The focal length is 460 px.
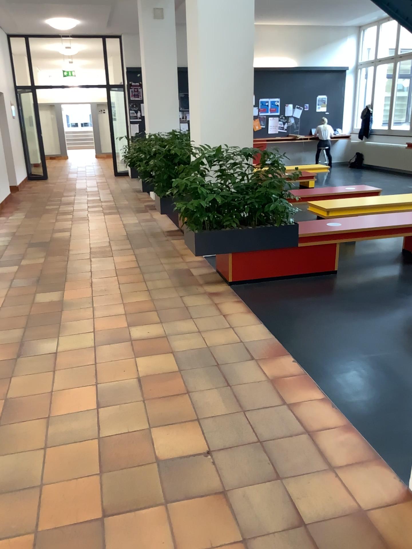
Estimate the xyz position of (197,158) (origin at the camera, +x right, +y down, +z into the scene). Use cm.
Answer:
(-7, -103, 429)

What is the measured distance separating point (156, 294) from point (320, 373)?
5.82 ft

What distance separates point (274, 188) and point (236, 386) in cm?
207

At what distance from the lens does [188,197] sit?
4.11 meters

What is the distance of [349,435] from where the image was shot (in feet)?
7.32

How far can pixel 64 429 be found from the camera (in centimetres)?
232

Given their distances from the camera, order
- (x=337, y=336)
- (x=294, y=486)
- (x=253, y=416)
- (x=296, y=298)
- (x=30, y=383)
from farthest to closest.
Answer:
(x=296, y=298) > (x=337, y=336) > (x=30, y=383) > (x=253, y=416) > (x=294, y=486)

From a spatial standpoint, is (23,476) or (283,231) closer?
(23,476)

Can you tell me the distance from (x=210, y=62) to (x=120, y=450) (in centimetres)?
383

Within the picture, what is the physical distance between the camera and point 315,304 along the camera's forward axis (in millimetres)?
3795

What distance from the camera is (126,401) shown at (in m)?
2.54

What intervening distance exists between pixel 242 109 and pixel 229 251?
1675 millimetres

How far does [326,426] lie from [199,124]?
135 inches

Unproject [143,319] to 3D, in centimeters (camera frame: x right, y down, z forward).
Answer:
(-48, 40, 359)

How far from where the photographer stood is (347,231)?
447 cm

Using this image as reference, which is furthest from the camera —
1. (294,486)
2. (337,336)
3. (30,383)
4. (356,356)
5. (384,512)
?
(337,336)

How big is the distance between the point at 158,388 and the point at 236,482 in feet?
2.78

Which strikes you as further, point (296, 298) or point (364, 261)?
point (364, 261)

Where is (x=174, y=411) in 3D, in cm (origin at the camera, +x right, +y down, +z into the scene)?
(-17, 77, 244)

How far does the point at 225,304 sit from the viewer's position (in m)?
3.85

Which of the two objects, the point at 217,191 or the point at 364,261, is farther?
the point at 364,261

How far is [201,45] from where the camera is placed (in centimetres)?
452

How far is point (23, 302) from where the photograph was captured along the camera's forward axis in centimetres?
399
